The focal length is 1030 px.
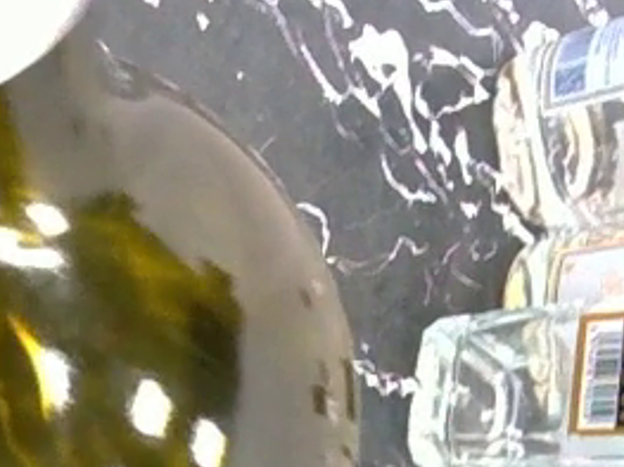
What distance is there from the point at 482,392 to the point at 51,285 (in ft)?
1.095

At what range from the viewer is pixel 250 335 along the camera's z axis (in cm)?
8.9

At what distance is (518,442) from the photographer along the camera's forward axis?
374mm

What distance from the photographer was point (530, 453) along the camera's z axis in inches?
14.72

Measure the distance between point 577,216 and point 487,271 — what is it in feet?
0.186

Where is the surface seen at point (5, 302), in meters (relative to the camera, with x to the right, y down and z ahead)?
(-0.021, 0.005, 0.070)

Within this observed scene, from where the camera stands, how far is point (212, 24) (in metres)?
0.344

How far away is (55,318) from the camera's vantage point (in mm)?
72

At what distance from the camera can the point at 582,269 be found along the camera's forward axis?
0.460 meters

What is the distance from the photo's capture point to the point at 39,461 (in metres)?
0.072

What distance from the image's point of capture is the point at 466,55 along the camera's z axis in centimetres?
48.4

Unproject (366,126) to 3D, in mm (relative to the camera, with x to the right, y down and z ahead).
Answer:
(18, -39, 409)

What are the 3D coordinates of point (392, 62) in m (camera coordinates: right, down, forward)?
(0.029, -0.066, 0.433)

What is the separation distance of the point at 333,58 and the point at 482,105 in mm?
115

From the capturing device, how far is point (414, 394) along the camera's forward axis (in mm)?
407
